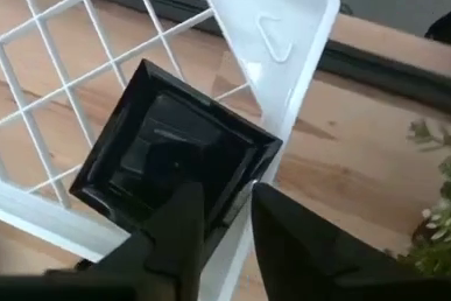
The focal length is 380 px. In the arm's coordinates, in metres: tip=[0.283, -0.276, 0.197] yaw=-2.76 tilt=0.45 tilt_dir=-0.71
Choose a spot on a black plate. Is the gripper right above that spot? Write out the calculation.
Black plate: at (174, 141)
Where the gripper would land: (240, 184)
Error right in the picture ~ -0.027 m
Error up in the picture ~ 0.016 m
Picture right, in the arm's axes = (cos(yaw), sin(yaw)) = (cos(-2.76), sin(-2.76)) = (-0.928, -0.372)
Picture up, in the arm's axes = (-sin(yaw), cos(yaw)) = (0.372, -0.928)
Move = error right * picture right + error up * picture up = -0.027 * (-0.928, -0.372) + 0.016 * (0.372, -0.928) = (0.031, -0.005) m
New position = tip + move = (0.283, -0.276) + (0.031, -0.005) = (0.314, -0.281) m
Distance to move = sqrt(0.031**2 + (-0.005)**2) = 0.031 m
Lined up (within 0.02 m)? 0.031 >= 0.02, so no
